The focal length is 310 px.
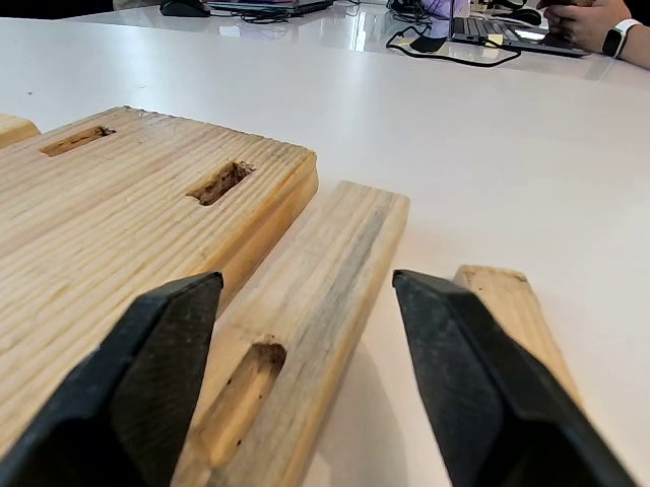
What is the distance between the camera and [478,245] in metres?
0.176

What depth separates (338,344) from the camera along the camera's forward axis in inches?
4.04

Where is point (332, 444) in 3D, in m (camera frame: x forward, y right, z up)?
(0.102, 0.004, -0.061)

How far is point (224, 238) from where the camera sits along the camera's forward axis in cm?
12.9

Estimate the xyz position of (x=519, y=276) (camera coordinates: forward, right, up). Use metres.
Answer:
(0.134, 0.087, -0.007)

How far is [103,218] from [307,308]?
0.098 metres

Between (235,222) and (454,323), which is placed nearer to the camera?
(454,323)

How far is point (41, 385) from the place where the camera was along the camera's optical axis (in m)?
0.085

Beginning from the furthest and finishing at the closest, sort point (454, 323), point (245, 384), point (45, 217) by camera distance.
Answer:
point (45, 217) → point (245, 384) → point (454, 323)

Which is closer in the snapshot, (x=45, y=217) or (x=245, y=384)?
(x=245, y=384)

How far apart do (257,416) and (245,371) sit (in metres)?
0.014

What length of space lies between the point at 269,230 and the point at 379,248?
56 millimetres

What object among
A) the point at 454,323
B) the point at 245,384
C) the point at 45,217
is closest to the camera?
the point at 454,323

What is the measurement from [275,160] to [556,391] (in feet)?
0.523

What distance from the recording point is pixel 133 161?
0.548 ft

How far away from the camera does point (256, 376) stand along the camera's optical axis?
0.096 m

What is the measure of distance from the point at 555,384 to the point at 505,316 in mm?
69

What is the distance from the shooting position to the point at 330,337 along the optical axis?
105mm

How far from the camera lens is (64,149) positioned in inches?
6.95

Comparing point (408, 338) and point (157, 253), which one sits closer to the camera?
point (408, 338)

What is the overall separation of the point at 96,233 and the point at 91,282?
0.027 metres

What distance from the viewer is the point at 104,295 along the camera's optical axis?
106 mm

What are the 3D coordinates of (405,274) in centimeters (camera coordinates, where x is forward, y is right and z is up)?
(9.2, 2.5, -0.4)
